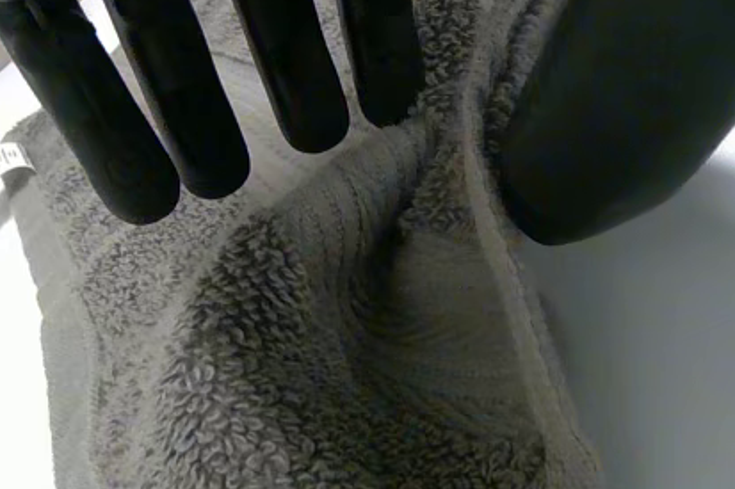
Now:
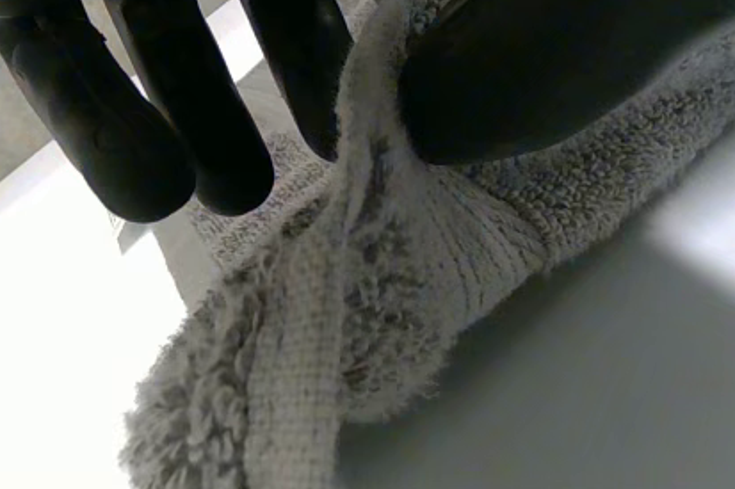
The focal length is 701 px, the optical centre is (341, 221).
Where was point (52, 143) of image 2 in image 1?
out of view
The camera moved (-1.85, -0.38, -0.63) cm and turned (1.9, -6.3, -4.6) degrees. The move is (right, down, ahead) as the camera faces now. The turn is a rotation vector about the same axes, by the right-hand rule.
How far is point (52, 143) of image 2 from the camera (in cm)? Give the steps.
In image 1: out of view, so can't triangulate
Estimated depth ≈ 67.3 cm
